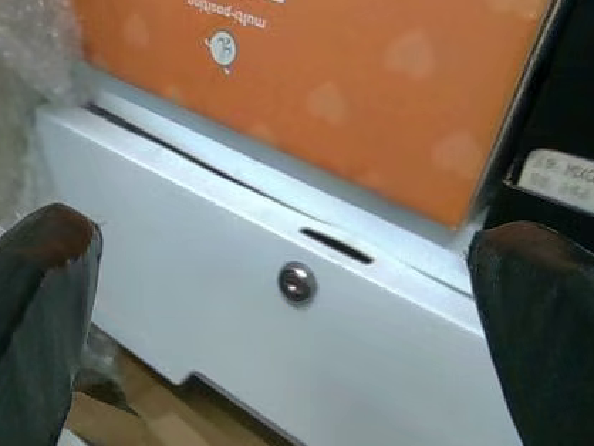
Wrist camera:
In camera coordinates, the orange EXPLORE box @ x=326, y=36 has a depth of 25 cm.
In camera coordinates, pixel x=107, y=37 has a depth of 32 cm.
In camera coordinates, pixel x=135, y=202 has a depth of 32 cm.
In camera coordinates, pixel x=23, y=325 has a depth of 6 cm.
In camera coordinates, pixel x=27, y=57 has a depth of 30 cm.
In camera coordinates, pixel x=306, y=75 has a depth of 26 cm.
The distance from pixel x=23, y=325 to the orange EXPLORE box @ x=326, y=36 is 21 cm.
